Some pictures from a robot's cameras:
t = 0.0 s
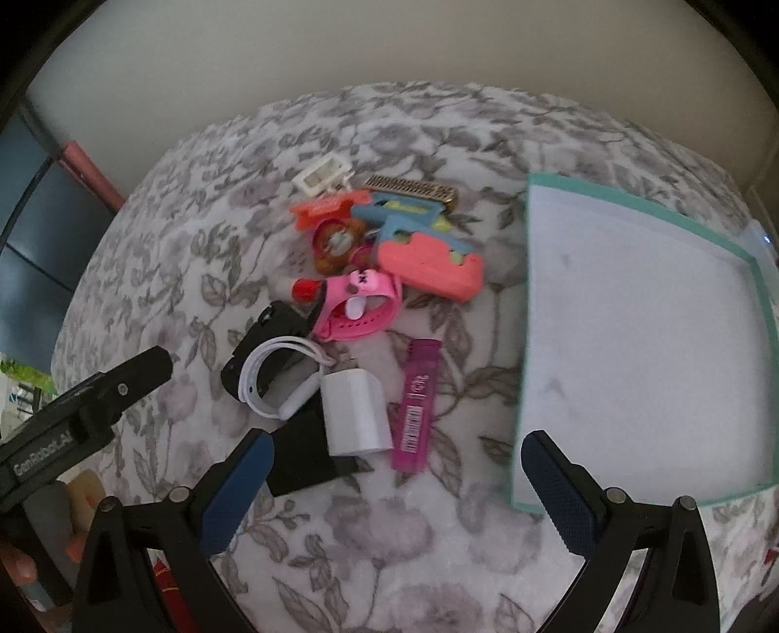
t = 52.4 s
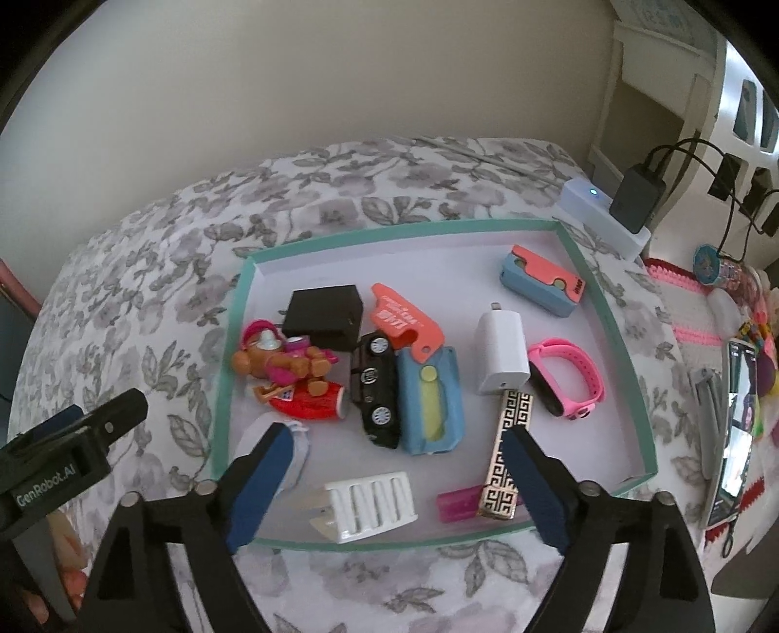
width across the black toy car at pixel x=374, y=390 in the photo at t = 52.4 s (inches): 1.1
